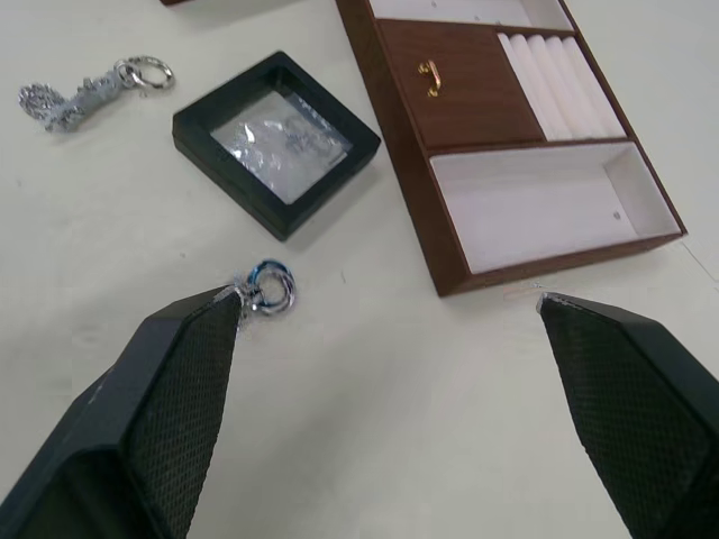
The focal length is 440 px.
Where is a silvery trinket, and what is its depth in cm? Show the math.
Position in the image: (61, 115)
Edges: (28, 114), (173, 74)
Apparent span = √((173 - 28)² + (114 - 74)²) = 150 px
Real span ≈ 6.2 cm
Distance = focal length × real span / apparent span = 440 × 6.2 / 150 = 18.2 cm
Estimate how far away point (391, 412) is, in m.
0.184
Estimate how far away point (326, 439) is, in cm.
17.1
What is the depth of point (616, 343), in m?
0.075
